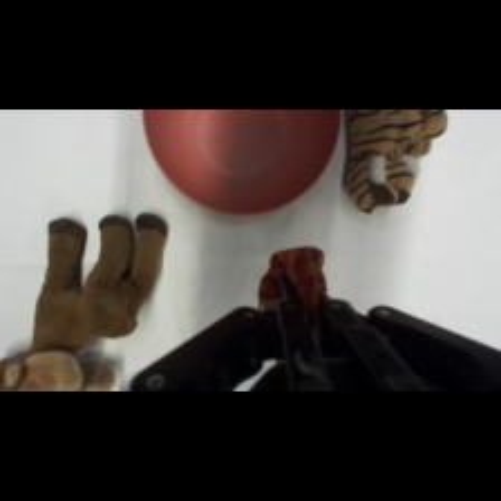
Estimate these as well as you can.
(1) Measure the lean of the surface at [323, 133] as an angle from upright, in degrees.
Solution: About 29°.
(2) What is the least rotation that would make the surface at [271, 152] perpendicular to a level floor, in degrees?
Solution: About 81°.
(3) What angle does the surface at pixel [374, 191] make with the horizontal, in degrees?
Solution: About 56°.
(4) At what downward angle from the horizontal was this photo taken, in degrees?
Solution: About 82°.
